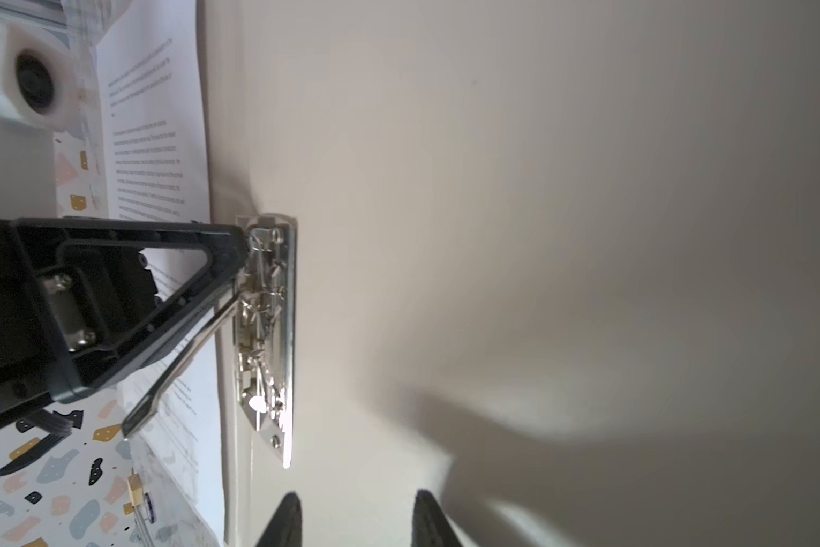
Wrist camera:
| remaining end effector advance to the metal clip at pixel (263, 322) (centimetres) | 7.3 |
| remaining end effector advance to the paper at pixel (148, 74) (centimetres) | 20.0 |
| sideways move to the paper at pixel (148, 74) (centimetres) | 12.6 left |
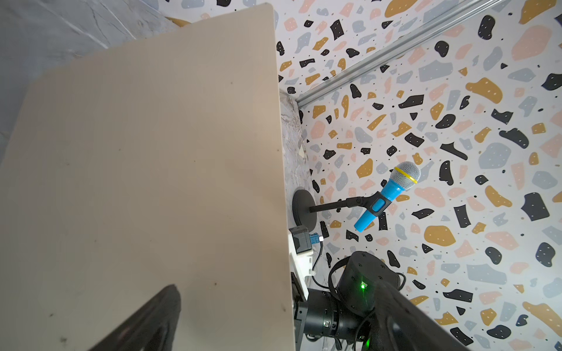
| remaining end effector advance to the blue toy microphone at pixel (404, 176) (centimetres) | 29.7 |
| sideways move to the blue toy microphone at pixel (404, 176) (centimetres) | 26.2 right |
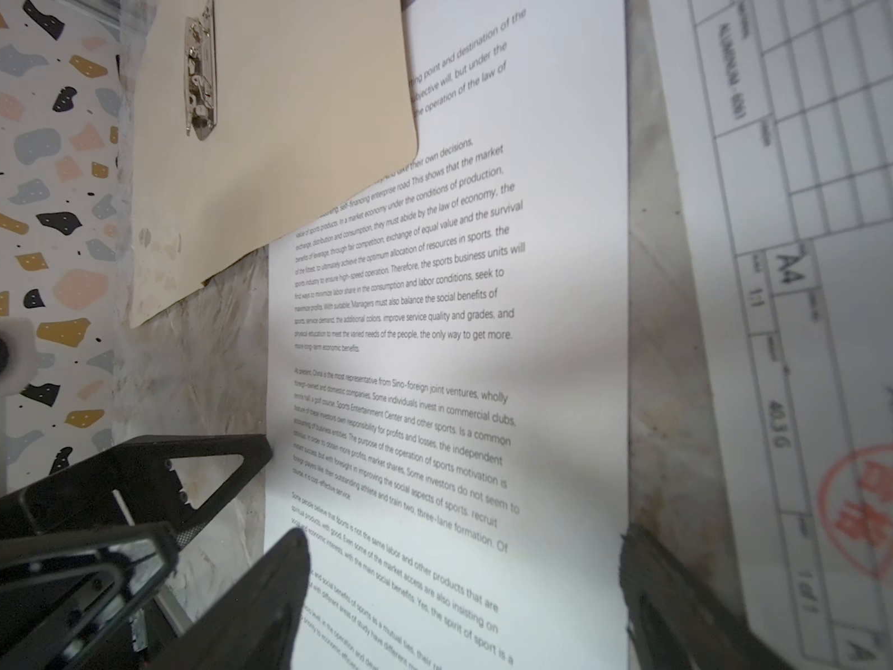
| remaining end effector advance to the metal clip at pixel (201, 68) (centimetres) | 30.5 |
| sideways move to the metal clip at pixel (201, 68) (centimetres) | 21.2 left |
